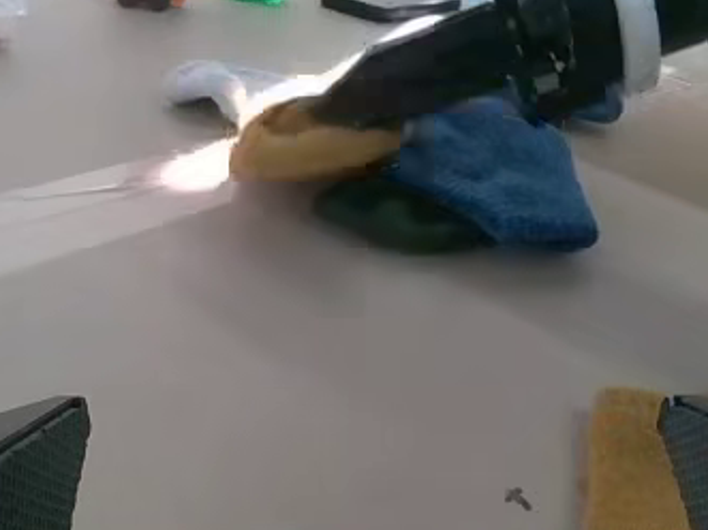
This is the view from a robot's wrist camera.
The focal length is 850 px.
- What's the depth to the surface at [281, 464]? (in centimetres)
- 22.3 centimetres
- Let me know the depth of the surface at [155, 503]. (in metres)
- 0.203 metres
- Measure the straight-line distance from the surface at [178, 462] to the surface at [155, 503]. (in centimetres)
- 1.7 centimetres
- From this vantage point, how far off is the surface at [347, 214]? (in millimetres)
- 367 millimetres
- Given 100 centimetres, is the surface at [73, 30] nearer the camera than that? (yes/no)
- Yes
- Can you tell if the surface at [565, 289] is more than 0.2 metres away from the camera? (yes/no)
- Yes
